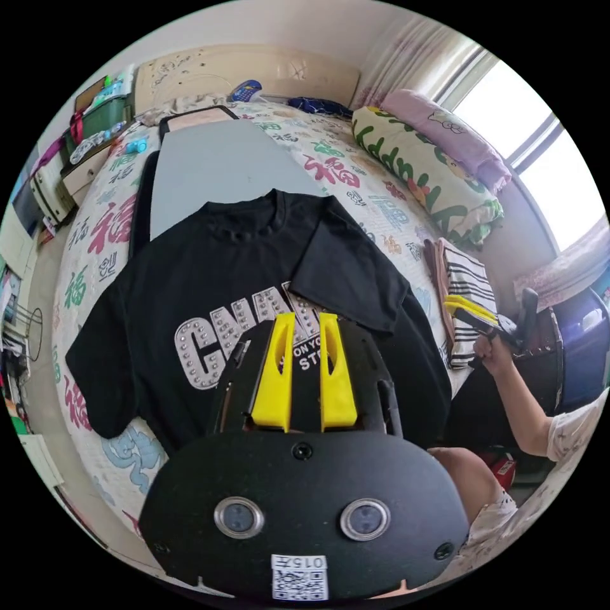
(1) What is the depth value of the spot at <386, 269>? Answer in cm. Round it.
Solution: 54
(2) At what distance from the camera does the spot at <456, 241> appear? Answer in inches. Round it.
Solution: 31
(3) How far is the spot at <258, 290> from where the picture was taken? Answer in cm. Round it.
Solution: 41
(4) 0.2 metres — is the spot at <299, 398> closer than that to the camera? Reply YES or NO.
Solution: NO
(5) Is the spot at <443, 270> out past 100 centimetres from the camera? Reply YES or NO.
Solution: NO
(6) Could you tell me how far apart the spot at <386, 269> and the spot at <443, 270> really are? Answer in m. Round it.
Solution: 0.34
